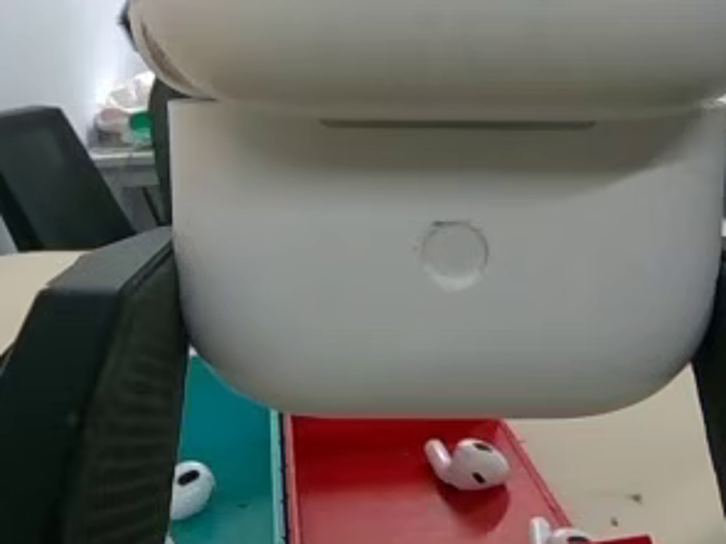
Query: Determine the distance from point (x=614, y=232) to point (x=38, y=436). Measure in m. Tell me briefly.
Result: From point (x=614, y=232) to point (x=38, y=436) it is 0.049 m.
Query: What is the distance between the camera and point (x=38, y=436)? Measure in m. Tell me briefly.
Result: The camera is separated from point (x=38, y=436) by 0.065 m.
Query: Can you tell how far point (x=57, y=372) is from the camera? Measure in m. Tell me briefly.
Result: The distance between the lens and point (x=57, y=372) is 0.070 m.
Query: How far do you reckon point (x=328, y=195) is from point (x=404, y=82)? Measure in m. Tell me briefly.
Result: A straight line from point (x=328, y=195) to point (x=404, y=82) would be 0.014 m long.
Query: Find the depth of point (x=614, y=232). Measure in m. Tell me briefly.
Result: In this image, the depth of point (x=614, y=232) is roughly 0.083 m.
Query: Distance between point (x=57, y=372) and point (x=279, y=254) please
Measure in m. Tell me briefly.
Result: The real-world distance between point (x=57, y=372) and point (x=279, y=254) is approximately 0.023 m.
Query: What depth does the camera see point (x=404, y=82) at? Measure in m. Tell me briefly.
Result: From where the picture was taken, point (x=404, y=82) is about 0.074 m away.
